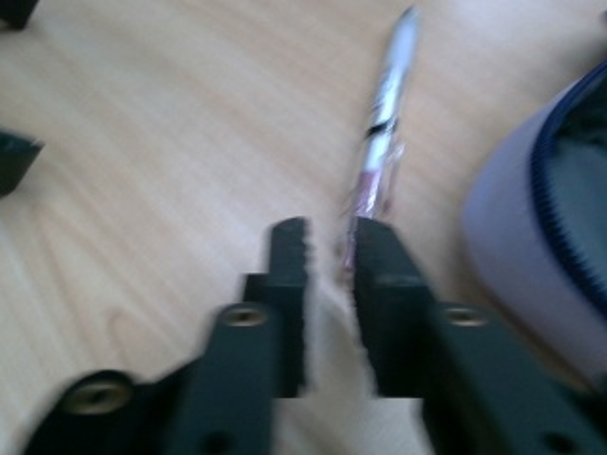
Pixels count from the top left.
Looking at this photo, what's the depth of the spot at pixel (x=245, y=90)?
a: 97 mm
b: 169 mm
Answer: b
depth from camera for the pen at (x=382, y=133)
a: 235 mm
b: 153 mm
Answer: b
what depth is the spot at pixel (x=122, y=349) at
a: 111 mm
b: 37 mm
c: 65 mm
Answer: a
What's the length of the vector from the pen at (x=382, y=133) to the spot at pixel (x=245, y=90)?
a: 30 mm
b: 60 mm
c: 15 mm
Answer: b
